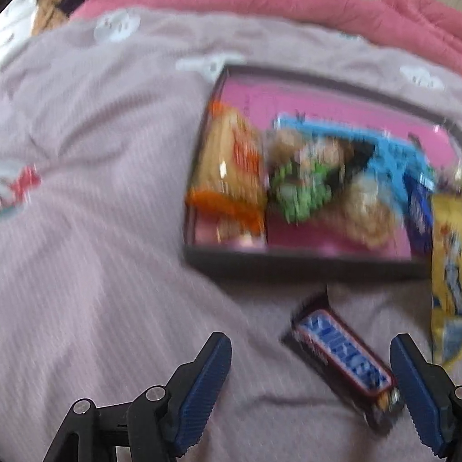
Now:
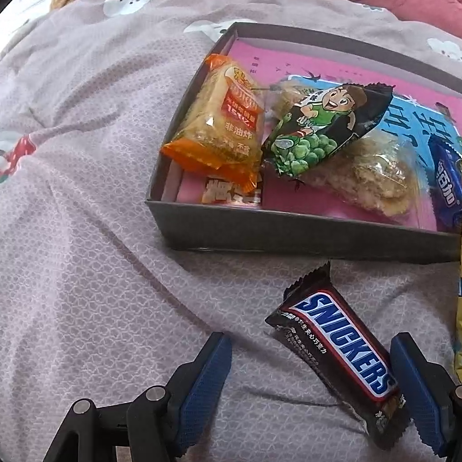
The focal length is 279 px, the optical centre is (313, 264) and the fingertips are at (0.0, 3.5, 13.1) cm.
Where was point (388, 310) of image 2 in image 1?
[376, 321]
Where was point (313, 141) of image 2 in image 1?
[313, 193]
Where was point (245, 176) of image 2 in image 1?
[254, 219]
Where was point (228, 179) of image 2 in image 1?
[238, 219]
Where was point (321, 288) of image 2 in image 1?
[320, 307]
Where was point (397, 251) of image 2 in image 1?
[380, 274]
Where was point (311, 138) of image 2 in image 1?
[311, 190]
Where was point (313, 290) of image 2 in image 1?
[314, 308]
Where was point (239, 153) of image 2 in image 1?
[250, 201]
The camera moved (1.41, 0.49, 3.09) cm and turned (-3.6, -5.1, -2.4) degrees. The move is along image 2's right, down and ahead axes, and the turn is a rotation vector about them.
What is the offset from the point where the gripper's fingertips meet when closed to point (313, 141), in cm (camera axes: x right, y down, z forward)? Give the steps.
In image 1: (313, 193)
Lens distortion: too large to triangulate
Depth by eye ≈ 11.1 cm
Right of the camera ≈ 0.0 cm
Down from the camera ≈ -5.2 cm
Offset = (right, down, depth) - fingertips = (0.0, -5.2, 11.1) - (0.0, 3.5, 13.1) = (0.0, -8.7, -2.0) cm
Would closing now pinch that exact spot? no
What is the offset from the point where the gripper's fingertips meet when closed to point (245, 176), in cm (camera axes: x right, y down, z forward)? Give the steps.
In image 1: (254, 219)
Lens distortion: too large to triangulate
Depth by eye ≈ 13.1 cm
Right of the camera ≈ -3.4 cm
Down from the camera ≈ -4.4 cm
Offset = (right, down, depth) - fingertips = (-3.4, -4.4, 13.1) - (0.0, 3.5, 13.1) = (-3.4, -7.9, 0.0) cm
Would closing now pinch that exact spot? no
